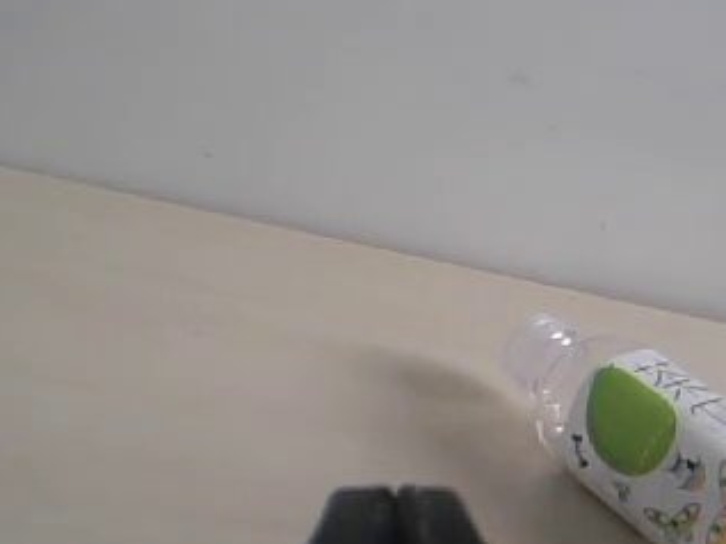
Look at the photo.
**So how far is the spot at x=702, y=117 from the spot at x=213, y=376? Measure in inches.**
14.0 inches.

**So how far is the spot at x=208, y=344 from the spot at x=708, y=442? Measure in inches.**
9.9 inches.

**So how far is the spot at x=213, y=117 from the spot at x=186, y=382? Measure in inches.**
8.6 inches.

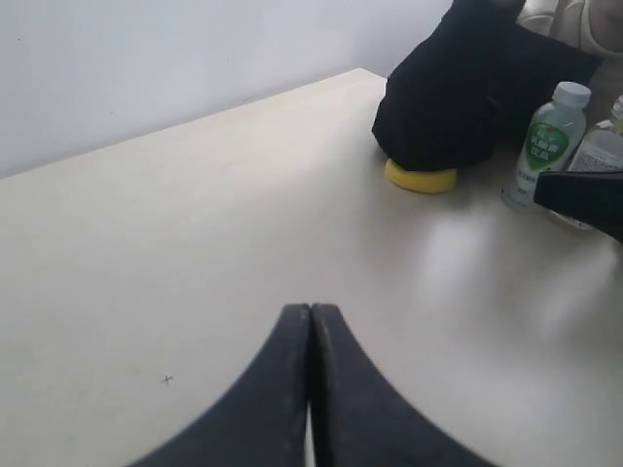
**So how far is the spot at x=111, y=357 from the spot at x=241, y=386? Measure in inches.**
16.2 inches.

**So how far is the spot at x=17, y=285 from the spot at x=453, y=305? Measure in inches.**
18.0 inches.

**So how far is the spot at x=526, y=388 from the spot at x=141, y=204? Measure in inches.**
19.0 inches.

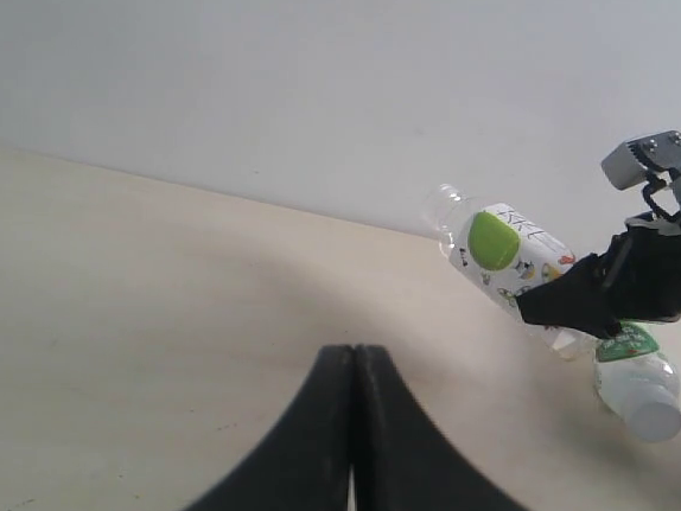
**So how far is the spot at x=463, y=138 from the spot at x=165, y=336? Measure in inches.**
16.3 inches.

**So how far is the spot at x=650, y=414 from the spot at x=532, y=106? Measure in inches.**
14.9 inches.

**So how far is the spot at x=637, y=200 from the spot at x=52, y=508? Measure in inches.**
27.4 inches.

